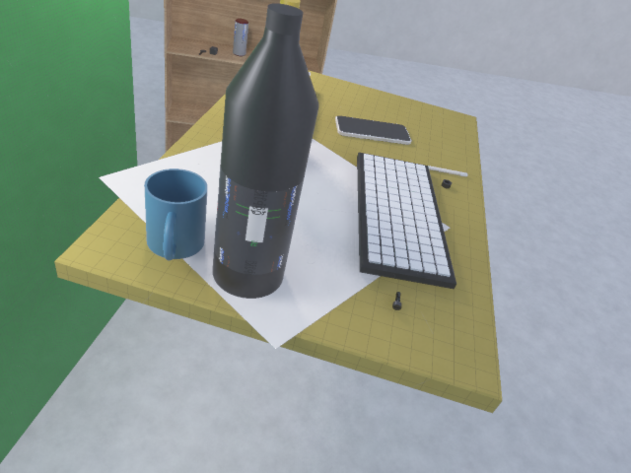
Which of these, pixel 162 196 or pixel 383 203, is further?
pixel 383 203

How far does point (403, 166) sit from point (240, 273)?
1.380 ft

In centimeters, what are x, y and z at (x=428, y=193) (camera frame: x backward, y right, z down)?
(-79.0, 18.5, -7.0)

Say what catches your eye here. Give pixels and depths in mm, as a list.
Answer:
- keyboard (400, 223): 712 mm
- bottle (263, 159): 446 mm
- mug (175, 213): 548 mm
- phone (372, 130): 948 mm

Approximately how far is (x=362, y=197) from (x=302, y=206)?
9.7cm

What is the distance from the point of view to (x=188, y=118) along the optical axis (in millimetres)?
2081

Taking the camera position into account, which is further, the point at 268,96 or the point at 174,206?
the point at 174,206

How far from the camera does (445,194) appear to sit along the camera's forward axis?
831 mm

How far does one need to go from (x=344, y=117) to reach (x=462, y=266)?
1.395ft

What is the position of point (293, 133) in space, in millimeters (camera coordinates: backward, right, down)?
(-436, -20, -93)

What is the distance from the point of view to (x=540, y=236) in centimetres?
245.4

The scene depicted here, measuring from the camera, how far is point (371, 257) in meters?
0.64

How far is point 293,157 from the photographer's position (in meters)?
0.46

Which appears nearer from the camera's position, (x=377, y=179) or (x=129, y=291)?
(x=129, y=291)

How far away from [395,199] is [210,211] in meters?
0.29

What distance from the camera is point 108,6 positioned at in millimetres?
1088

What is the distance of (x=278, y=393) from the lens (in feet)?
4.89

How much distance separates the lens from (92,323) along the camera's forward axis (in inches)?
57.59
